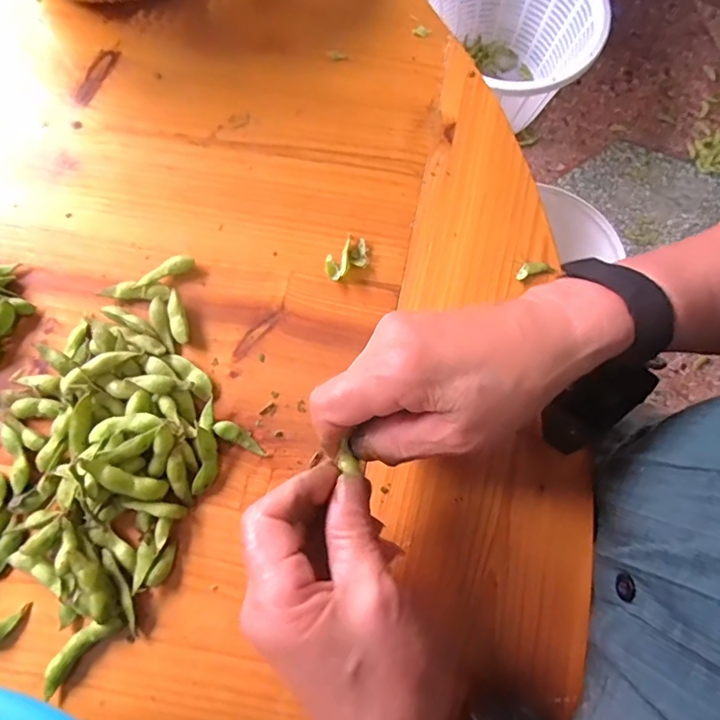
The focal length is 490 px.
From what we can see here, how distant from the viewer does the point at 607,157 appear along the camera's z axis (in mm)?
1224

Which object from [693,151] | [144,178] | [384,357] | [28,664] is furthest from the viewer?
[693,151]

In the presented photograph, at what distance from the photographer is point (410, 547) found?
0.285 metres

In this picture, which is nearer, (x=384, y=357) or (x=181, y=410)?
(x=384, y=357)

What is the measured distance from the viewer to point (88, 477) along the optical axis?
0.271m

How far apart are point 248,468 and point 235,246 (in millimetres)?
147

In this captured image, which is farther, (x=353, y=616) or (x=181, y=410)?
(x=181, y=410)

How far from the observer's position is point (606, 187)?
1.204 m

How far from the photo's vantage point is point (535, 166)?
47.63 inches

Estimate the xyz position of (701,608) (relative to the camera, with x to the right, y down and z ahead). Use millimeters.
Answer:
(134, 97, 193)

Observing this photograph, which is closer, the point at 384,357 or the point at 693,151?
the point at 384,357

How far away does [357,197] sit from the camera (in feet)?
1.118

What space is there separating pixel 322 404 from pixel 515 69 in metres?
1.367

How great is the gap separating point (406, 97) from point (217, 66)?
14.4cm

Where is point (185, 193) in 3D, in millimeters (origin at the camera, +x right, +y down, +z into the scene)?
(-121, -116, 342)

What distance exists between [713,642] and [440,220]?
10.34 inches

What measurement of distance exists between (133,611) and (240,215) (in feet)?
0.822

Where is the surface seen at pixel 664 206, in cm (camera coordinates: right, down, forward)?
(72.9, -36.6, 117.8)

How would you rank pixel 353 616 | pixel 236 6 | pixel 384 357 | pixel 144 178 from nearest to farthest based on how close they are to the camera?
pixel 353 616
pixel 384 357
pixel 144 178
pixel 236 6

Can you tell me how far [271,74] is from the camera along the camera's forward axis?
0.365 meters

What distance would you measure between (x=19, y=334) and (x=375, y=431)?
0.251 metres

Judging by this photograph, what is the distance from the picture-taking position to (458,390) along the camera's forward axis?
0.211 metres

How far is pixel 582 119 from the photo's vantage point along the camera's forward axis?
1246mm
